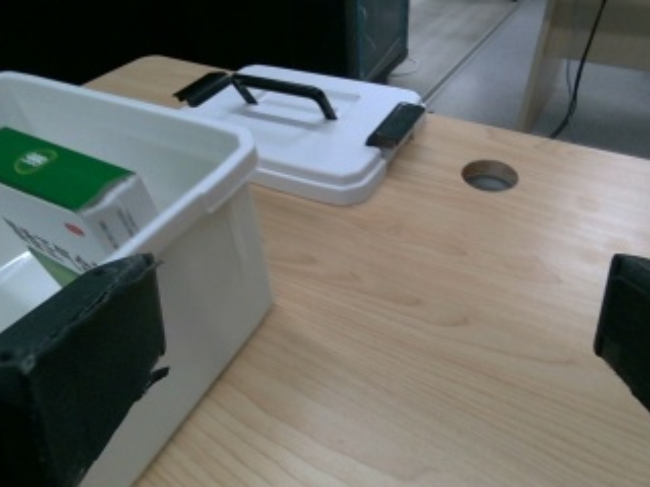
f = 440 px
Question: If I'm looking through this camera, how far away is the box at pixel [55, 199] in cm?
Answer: 16.7 cm

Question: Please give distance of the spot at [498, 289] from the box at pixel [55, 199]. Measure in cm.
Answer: 26.0 cm

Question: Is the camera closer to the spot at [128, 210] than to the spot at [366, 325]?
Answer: Yes

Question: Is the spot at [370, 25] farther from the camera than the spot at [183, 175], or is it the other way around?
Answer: The spot at [370, 25]

